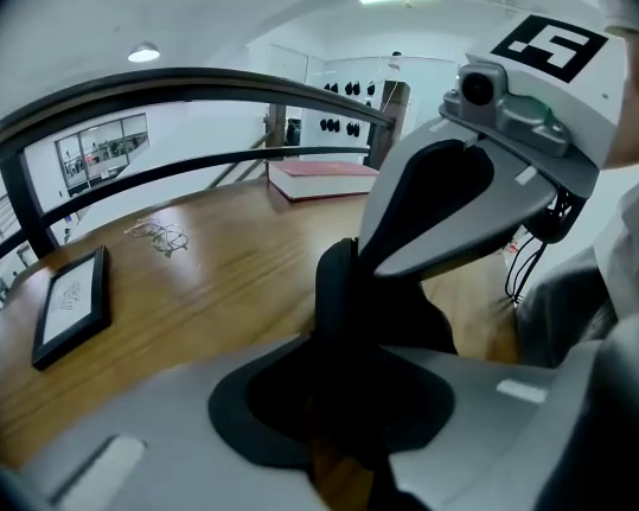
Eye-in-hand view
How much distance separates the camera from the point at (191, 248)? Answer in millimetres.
approx. 203 mm
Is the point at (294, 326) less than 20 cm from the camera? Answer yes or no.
yes
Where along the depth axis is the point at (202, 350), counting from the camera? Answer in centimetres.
approx. 11.6 cm
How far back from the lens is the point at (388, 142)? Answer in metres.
approx. 1.009 m
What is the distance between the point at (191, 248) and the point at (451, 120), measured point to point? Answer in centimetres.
approx. 28.6 cm
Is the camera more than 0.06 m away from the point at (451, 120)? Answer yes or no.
yes
